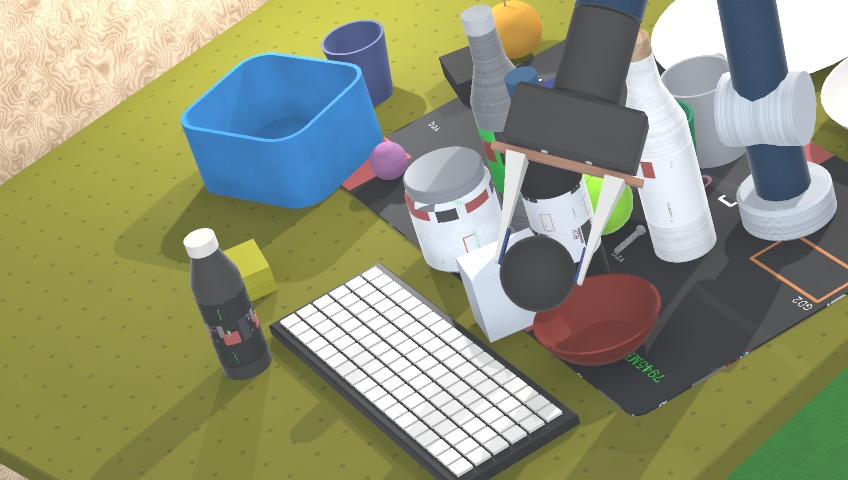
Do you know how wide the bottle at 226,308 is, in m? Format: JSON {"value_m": 0.05}
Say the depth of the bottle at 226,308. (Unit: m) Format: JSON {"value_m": 2.35}
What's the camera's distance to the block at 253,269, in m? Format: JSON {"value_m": 2.50}
